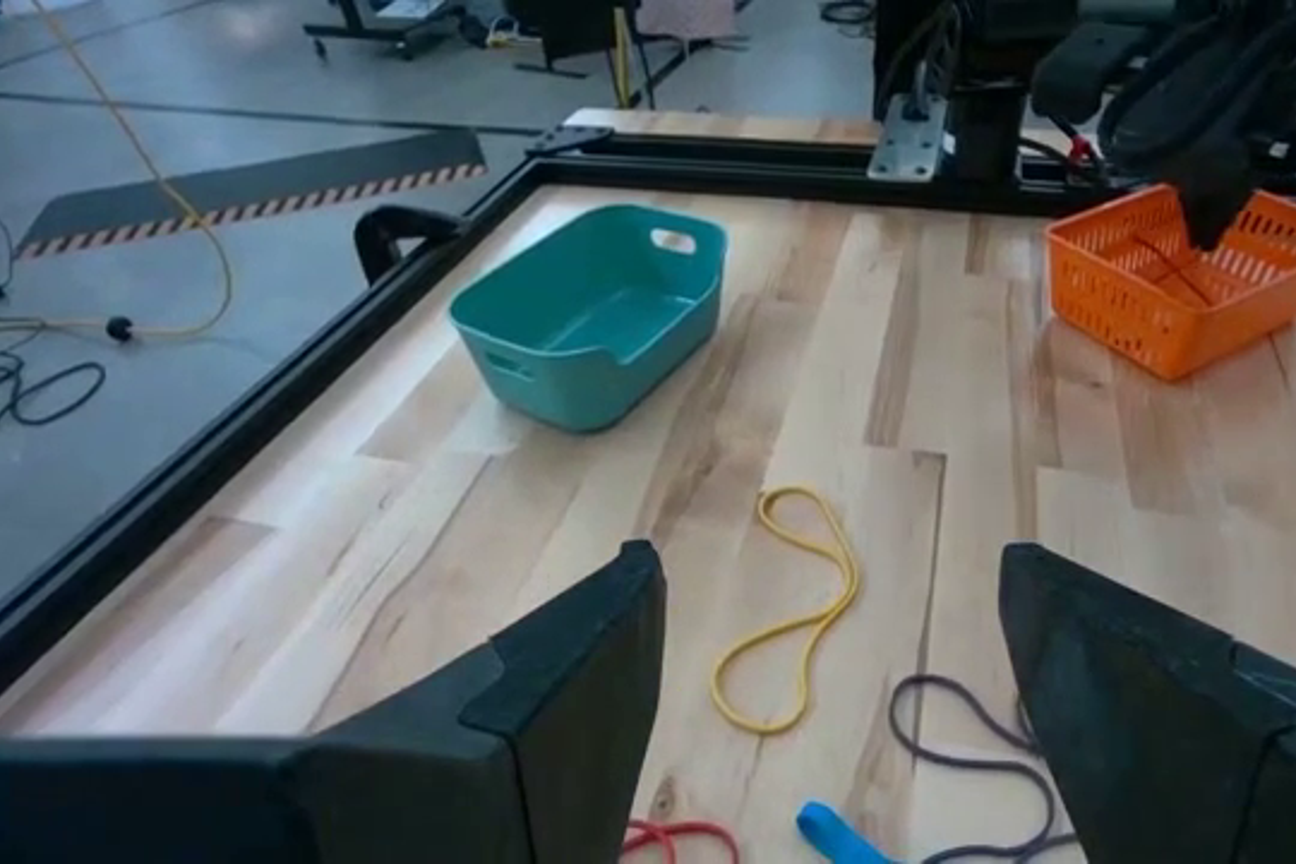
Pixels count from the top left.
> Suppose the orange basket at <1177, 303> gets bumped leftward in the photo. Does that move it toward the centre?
yes
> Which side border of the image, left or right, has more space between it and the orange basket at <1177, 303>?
left
